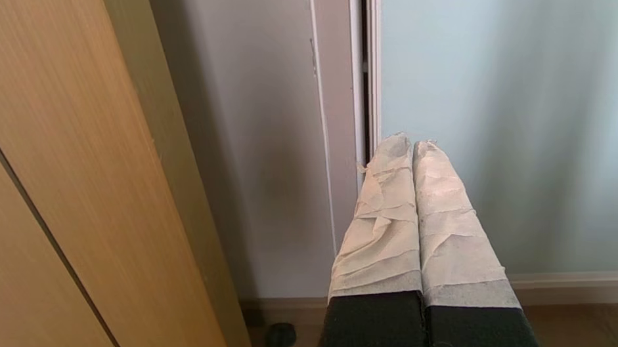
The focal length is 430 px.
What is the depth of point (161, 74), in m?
0.292
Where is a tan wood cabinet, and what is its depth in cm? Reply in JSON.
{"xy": [43, 175], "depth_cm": 32.2}
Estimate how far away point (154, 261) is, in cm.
36.3
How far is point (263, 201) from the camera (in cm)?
67.9
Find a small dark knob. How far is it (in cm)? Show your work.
Pixel: (280, 336)
Endpoints: (263, 337), (297, 337)
Span in pixels = 297 − 263 = 34 px
True span ≈ 6.6 cm
Depth = focal length × true span ÷ span in pixels = 430 × 6.6 ÷ 34 = 83.5 cm
